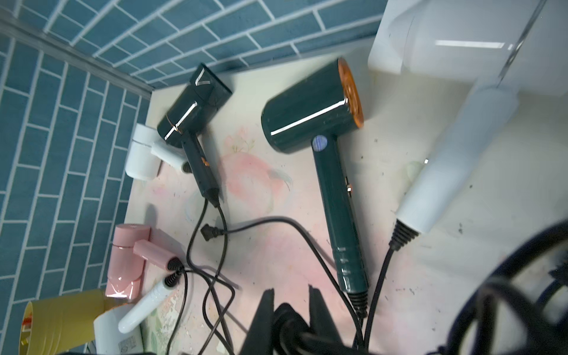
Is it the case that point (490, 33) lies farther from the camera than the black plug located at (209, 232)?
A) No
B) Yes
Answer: A
